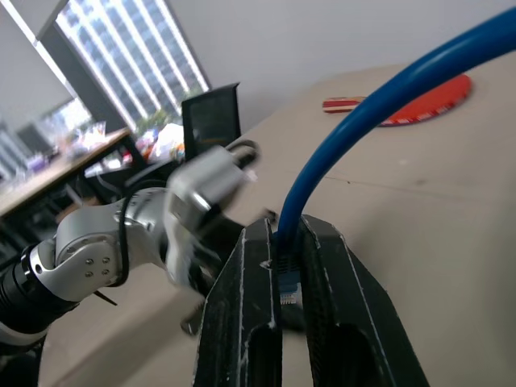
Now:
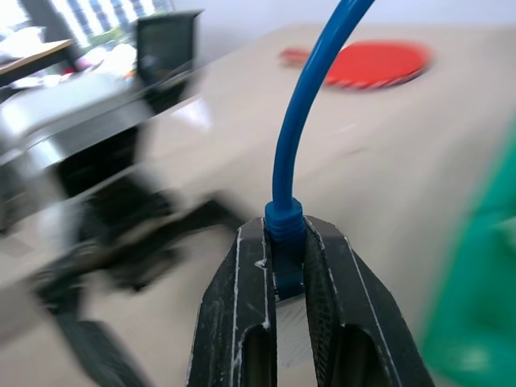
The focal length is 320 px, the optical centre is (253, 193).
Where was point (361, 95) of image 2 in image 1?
[410, 129]
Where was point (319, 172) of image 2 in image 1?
[385, 208]
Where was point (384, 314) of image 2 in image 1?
on the gripper
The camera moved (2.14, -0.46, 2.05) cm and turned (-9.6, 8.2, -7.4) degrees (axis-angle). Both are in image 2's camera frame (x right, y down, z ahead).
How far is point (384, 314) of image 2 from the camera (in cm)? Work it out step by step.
In image 1: it moves with the camera, so can't triangulate
Depth by eye ≈ 6.0 cm
